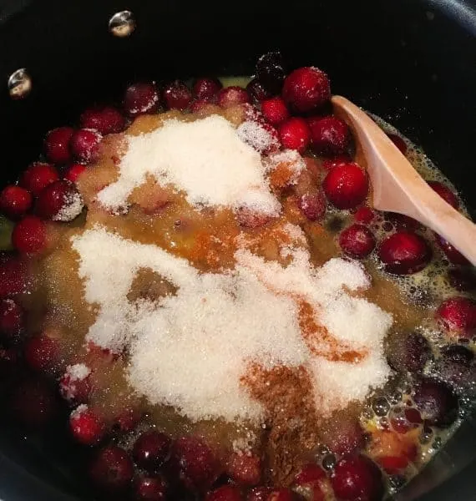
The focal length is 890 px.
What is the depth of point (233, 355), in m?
0.306
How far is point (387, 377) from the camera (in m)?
0.314
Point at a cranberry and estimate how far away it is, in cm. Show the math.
Pixel: (404, 253)
Edge pixels: (378, 253), (431, 253)
Size in pixels = 431 − 378 = 53 px
Actual size ≈ 2.0 cm
Distance from the camera = focal length × actual size / size in pixels = 890 × 2.0 / 53 = 33.6 cm
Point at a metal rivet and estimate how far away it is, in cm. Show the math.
Pixel: (19, 84)
Edge pixels: (17, 98), (22, 68)
Size in pixels = √((22 − 17)² + (98 − 68)²) = 30 px
Actual size ≈ 1.1 cm
Distance from the camera = focal length × actual size / size in pixels = 890 × 1.1 / 30 = 32.6 cm
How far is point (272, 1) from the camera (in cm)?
34.4
